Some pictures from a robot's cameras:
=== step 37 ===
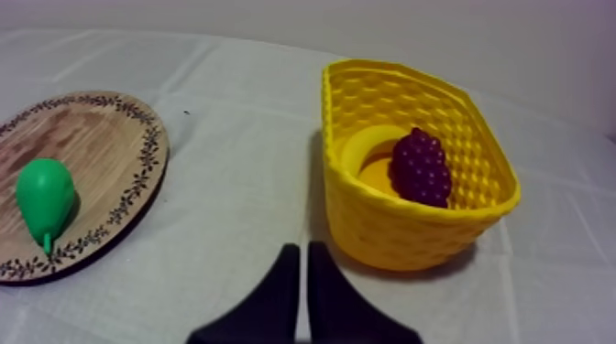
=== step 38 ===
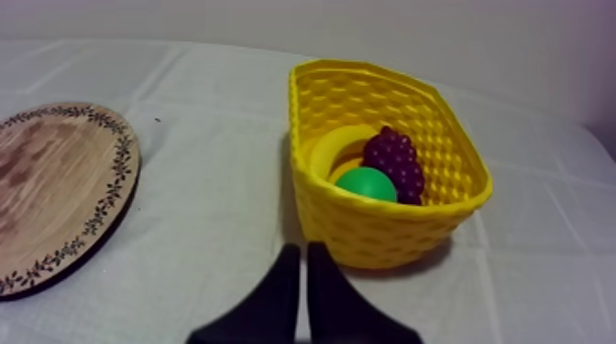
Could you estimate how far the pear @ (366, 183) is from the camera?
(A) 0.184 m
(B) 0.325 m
(B) 0.325 m
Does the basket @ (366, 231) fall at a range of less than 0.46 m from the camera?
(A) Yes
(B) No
(A) Yes
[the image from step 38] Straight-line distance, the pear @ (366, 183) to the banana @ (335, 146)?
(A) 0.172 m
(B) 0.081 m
(B) 0.081 m
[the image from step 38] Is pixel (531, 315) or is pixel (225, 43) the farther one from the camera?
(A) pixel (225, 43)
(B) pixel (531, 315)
(A) pixel (225, 43)
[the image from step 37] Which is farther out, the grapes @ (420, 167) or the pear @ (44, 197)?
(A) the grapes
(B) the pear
(A) the grapes
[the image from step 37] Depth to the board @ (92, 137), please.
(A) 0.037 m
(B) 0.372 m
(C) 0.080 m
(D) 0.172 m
(B) 0.372 m
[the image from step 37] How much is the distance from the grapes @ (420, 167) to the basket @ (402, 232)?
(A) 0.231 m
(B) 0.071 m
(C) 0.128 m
(C) 0.128 m
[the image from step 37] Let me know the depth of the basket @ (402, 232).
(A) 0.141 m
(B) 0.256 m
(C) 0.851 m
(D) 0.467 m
(B) 0.256 m
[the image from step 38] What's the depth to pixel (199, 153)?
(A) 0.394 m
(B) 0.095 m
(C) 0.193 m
(A) 0.394 m
